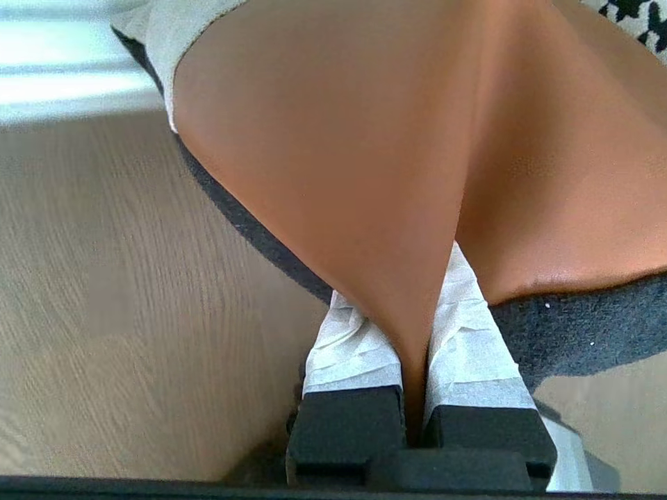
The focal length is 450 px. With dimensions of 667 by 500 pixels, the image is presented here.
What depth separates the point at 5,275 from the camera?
0.466 m

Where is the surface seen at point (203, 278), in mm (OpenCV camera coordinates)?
(-154, 34, 544)

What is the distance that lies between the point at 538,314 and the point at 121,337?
50.2 cm

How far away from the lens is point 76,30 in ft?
1.302

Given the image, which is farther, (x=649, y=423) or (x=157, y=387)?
(x=649, y=423)

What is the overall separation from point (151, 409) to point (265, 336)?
0.156 meters

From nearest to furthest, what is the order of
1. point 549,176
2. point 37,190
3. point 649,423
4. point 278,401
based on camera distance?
point 549,176
point 37,190
point 278,401
point 649,423

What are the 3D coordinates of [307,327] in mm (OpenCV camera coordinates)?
(-34, 104, 609)

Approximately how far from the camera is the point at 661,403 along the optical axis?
102.8 centimetres

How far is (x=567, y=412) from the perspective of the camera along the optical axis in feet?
2.858

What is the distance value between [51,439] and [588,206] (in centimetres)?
58.4

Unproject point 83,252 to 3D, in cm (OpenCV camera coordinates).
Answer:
(-26.4, 0.3, 49.0)

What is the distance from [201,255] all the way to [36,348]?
0.192 m

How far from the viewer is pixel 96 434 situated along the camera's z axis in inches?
20.59

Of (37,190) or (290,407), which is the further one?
(290,407)

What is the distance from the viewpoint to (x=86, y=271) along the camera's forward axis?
49.4 cm

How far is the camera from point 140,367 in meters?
0.531

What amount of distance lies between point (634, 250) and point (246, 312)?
1.632 ft

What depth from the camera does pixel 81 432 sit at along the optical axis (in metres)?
0.517

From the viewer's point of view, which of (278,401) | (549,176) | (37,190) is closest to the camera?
(549,176)

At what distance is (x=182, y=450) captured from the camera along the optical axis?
1.859 ft

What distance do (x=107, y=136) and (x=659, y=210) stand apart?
1.632ft

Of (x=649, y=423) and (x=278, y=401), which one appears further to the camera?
(x=649, y=423)
